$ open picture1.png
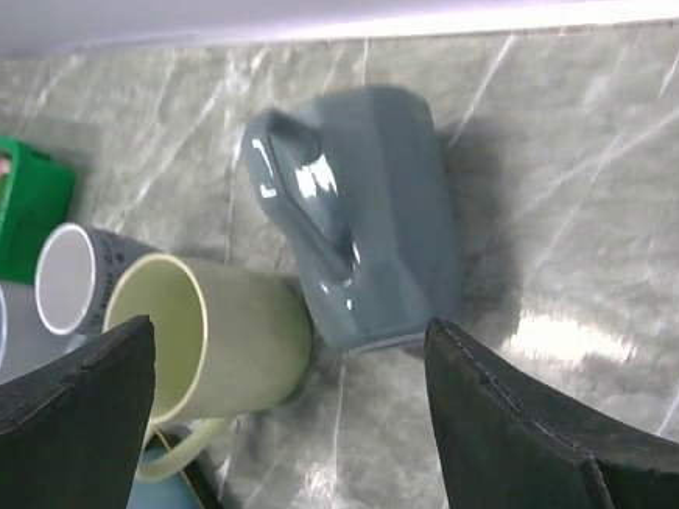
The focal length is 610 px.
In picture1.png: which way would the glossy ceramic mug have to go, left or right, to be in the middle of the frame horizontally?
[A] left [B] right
[B] right
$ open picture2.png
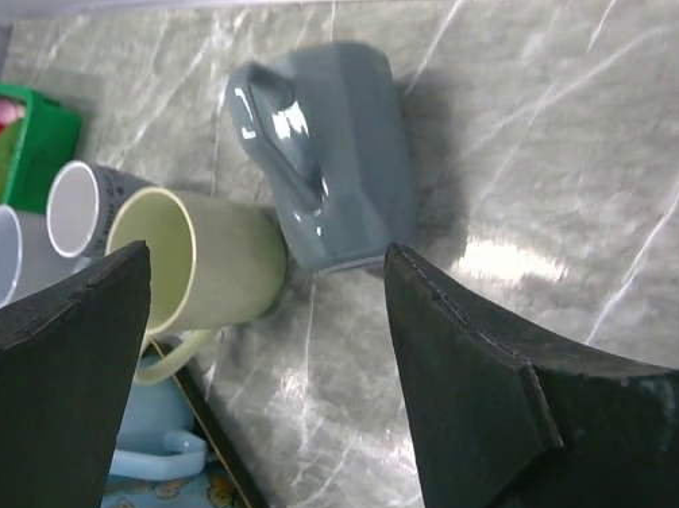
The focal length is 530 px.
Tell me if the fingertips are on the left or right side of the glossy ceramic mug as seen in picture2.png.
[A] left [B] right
[B] right
